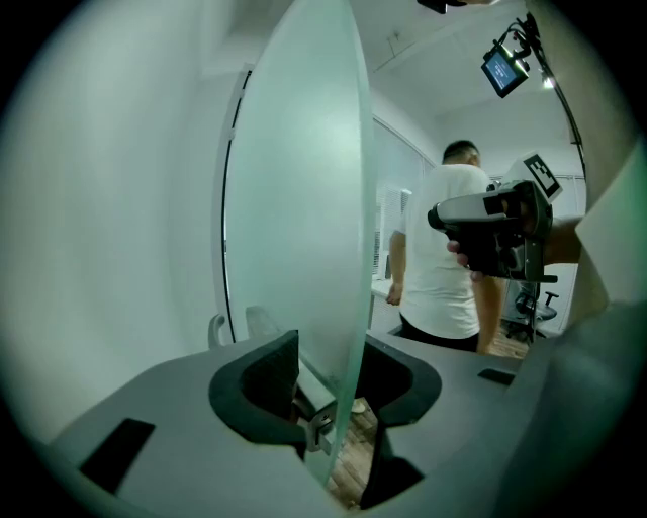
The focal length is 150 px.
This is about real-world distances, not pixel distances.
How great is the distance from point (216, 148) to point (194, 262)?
1.943 feet

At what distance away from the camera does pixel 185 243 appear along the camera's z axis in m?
0.586

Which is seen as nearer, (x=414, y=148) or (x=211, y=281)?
(x=211, y=281)

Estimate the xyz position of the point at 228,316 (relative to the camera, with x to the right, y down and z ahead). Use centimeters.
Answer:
(-52.5, 32.2, 74.1)

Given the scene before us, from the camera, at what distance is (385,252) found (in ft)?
4.604

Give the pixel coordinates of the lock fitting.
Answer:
(314, 424)

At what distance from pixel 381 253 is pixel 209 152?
4.790 feet

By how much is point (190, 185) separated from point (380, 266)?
58.78 inches

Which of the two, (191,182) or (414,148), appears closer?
(191,182)

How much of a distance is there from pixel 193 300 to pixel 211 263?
0.221 meters

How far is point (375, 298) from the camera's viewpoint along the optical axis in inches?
53.65

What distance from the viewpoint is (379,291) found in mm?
1125

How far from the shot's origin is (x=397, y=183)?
1.394 meters

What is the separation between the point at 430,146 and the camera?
1.703 m

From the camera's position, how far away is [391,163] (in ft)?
4.322

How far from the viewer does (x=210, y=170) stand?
1.964 feet

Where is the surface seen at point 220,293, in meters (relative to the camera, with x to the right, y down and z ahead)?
(-0.540, 0.188, 0.706)

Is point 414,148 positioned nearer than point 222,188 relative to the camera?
No
